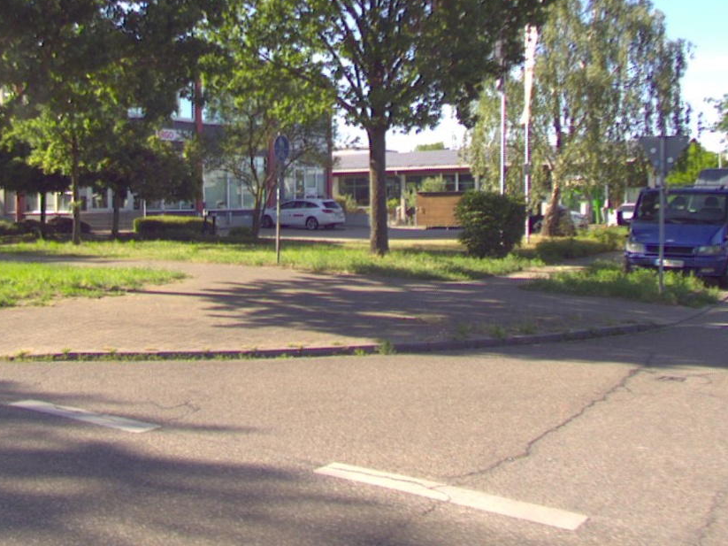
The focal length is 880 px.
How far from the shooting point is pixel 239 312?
12760 mm

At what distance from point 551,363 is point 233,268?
1142cm

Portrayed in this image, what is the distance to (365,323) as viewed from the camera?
39.4 ft

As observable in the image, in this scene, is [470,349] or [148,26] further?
[148,26]

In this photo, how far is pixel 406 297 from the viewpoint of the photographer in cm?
1526

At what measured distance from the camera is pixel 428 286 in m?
17.3

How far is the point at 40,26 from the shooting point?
13794 millimetres

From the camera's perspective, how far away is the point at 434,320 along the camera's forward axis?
11.8m

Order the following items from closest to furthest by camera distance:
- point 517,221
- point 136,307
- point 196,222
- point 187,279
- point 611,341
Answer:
point 611,341, point 136,307, point 187,279, point 517,221, point 196,222

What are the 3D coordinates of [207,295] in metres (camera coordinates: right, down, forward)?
(-2.67, 0.38, 14.89)

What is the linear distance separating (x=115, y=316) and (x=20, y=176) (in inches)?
758

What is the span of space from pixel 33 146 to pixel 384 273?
13072 mm

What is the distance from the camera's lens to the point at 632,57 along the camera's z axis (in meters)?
33.0

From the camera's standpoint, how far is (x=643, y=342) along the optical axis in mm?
11199

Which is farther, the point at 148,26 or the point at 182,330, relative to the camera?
the point at 148,26

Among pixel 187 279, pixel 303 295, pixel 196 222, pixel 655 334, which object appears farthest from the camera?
pixel 196 222

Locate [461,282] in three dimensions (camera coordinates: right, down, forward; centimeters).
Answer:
(184, 17, 1812)

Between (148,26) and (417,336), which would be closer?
(417,336)

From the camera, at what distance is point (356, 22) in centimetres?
1856

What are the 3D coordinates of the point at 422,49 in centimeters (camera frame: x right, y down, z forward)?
(126, -481, 1980)

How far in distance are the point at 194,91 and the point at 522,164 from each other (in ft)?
67.0

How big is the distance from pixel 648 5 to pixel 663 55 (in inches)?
192

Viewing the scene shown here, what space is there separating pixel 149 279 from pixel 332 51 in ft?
23.7
